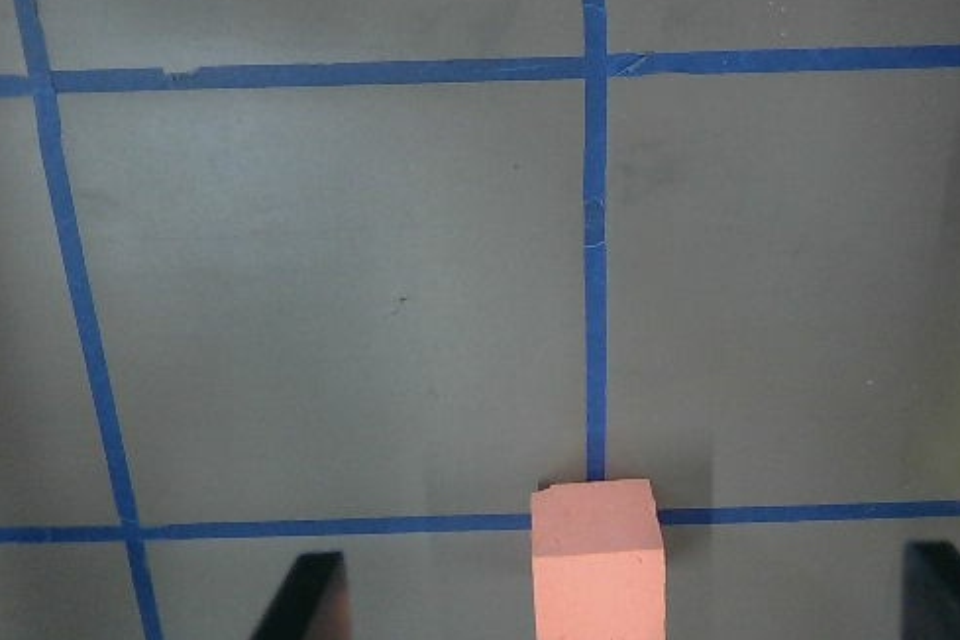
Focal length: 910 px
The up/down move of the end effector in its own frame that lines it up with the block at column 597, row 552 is 114 mm down.
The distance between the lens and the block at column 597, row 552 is 417 mm.
